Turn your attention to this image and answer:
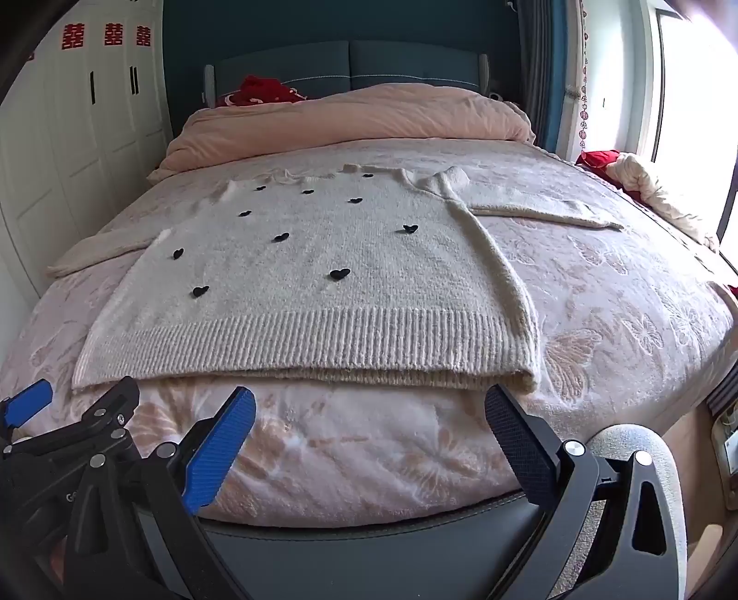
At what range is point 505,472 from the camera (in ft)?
0.520

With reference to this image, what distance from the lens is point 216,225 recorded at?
1.329 ft

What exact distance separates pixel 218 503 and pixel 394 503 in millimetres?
116

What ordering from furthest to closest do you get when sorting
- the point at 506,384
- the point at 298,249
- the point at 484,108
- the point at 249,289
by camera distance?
1. the point at 484,108
2. the point at 298,249
3. the point at 249,289
4. the point at 506,384

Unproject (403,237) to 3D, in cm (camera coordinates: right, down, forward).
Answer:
(3.8, -9.1, 34.5)

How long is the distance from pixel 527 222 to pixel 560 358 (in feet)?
0.935

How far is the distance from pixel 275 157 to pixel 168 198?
36.0cm

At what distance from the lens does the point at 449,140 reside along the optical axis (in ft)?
3.188

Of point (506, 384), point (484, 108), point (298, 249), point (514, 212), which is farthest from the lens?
point (484, 108)

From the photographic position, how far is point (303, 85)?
51.15 inches

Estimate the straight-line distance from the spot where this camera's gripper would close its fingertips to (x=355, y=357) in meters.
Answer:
0.081

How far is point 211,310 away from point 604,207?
86.3 cm

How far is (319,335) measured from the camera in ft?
0.741

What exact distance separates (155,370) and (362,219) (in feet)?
1.044

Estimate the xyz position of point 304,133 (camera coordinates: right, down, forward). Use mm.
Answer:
(-240, -619, 840)

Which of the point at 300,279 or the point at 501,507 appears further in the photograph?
the point at 300,279

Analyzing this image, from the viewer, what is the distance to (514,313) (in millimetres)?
234

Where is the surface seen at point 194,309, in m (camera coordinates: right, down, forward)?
(-0.184, -0.001, 0.255)

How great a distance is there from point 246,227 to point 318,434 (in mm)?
335

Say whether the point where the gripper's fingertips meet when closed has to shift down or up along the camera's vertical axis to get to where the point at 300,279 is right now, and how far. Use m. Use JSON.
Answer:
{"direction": "up", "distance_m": 0.069}

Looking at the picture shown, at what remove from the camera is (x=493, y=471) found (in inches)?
6.30

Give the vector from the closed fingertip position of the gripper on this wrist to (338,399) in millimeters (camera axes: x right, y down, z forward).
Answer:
(-26, 26, 68)

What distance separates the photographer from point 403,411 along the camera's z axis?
19.1 centimetres

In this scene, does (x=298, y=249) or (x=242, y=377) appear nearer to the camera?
(x=242, y=377)

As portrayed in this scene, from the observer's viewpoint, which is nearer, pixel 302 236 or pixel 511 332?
pixel 511 332

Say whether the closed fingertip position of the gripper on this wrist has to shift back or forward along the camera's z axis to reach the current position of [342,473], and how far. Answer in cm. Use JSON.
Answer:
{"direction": "forward", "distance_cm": 3.1}

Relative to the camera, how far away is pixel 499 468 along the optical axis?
0.527 feet
